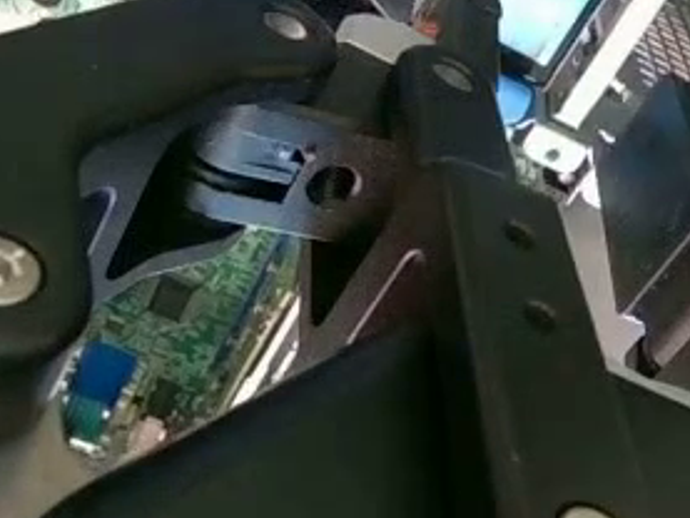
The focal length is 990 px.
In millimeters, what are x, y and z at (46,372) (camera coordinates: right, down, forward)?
(-20, 7, 72)

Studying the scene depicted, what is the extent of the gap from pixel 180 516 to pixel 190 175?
4.9 centimetres

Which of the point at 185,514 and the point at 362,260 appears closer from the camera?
the point at 185,514

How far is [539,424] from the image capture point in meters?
0.074

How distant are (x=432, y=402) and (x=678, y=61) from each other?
0.219 meters

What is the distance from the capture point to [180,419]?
1.476 ft

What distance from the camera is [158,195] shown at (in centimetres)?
10.8

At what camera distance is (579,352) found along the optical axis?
3.24 inches

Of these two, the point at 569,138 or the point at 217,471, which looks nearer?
the point at 217,471

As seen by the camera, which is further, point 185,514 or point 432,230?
point 432,230

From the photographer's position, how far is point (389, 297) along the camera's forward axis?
10.0 cm

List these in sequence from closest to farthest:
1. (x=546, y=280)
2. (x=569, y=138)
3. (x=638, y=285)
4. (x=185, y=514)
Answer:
(x=185, y=514) → (x=546, y=280) → (x=638, y=285) → (x=569, y=138)

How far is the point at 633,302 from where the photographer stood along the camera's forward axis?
5.15 inches

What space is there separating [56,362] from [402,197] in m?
0.043

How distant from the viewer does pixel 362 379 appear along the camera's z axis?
81 mm

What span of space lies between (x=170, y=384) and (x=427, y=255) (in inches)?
14.42

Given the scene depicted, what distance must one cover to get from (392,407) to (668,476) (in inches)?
0.99

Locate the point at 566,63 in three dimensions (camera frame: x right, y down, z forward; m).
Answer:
(0.044, -0.039, 0.190)

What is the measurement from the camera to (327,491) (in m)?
0.072

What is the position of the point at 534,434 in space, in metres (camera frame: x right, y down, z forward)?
(0.014, 0.013, 0.073)

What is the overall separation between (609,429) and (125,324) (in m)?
0.371

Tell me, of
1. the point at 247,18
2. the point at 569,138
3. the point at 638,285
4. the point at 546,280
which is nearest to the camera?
the point at 546,280

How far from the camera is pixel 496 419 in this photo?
73mm
